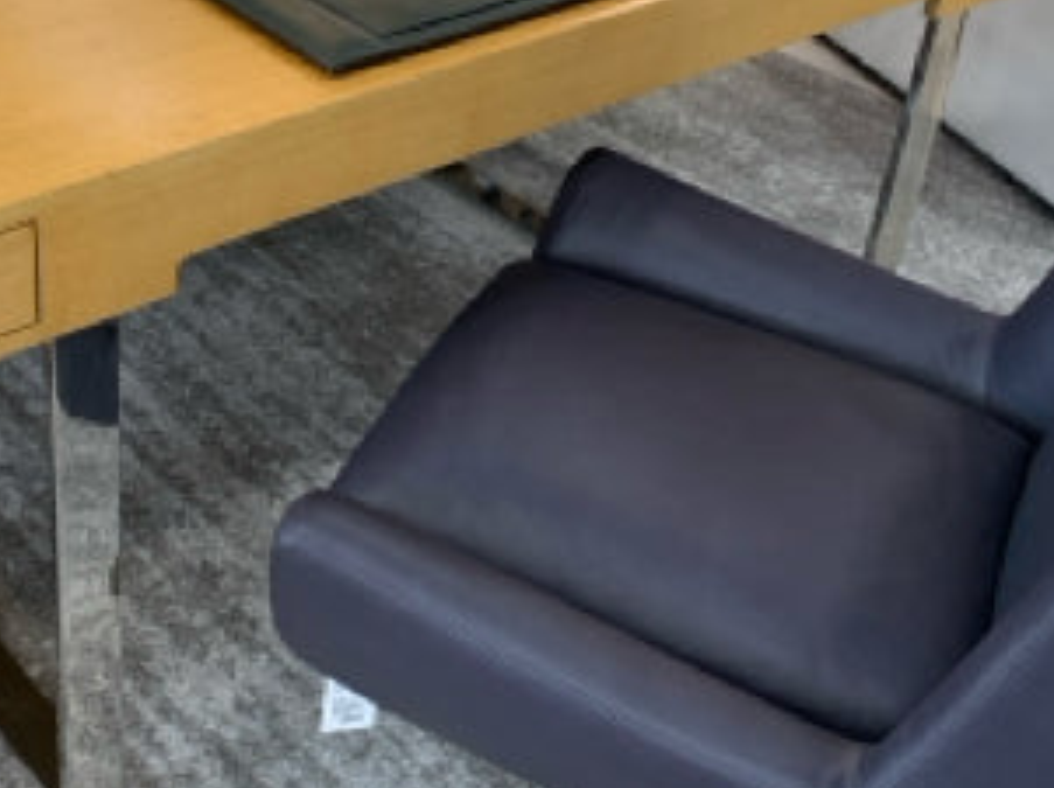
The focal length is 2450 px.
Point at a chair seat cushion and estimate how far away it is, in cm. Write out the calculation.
Pixel: (705, 488)
Edge pixels: (404, 390), (992, 586)
Apparent size = √((992 − 404)² + (586 − 390)²) = 620 px
True size ≈ 55.2 cm
Distance = focal length × true size ÷ apparent size = 2450 × 55.2 ÷ 620 = 218.1 cm
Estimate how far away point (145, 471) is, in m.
2.936
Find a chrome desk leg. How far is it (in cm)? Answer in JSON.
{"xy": [89, 569], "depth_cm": 229.4}
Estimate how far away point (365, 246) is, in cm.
342.6
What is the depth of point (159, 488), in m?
2.909
